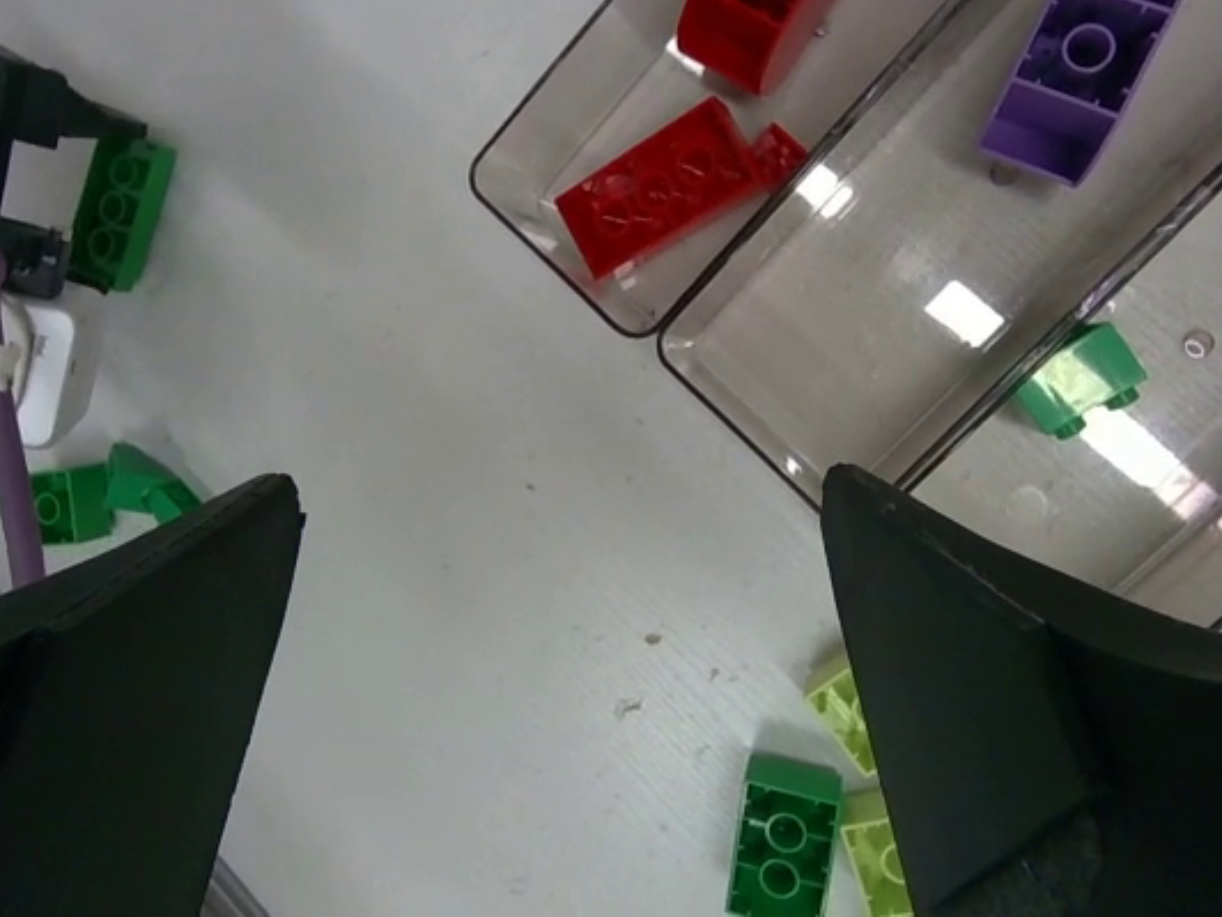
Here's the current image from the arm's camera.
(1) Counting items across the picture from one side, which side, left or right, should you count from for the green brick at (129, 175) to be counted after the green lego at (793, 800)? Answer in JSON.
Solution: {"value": "right"}
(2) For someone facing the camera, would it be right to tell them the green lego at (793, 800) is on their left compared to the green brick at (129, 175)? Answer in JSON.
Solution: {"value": "yes"}
